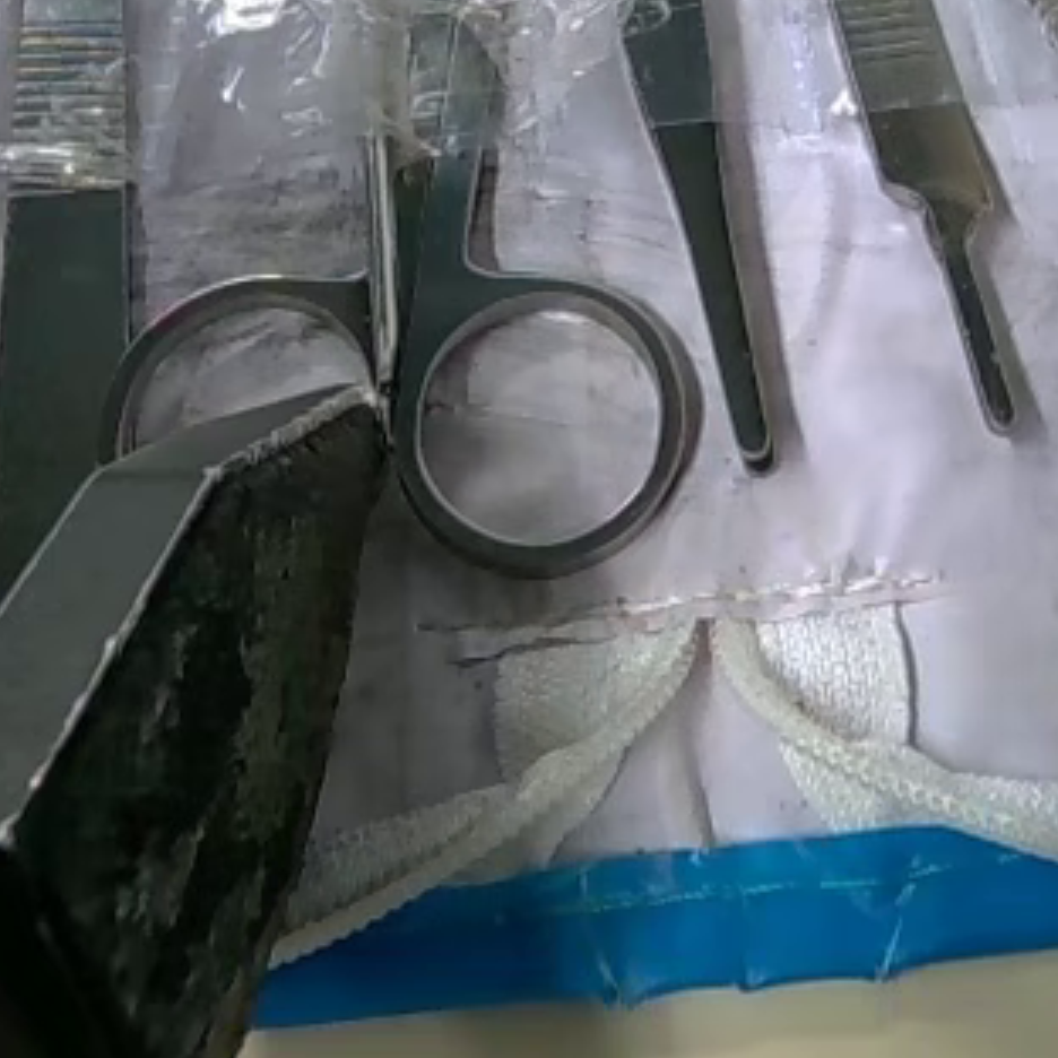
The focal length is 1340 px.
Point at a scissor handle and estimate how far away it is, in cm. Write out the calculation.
Position in the image: (496, 300)
Endpoints: (396, 406), (691, 450)
Apparent size = √((691 - 396)² + (450 - 406)²) = 298 px
Physical size ≈ 2.3 cm
Distance from the camera = focal length · physical size / apparent size = 1340 · 2.3 / 298 = 10.3 cm
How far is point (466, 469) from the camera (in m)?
0.101
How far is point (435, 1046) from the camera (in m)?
0.079
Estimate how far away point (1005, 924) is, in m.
0.083
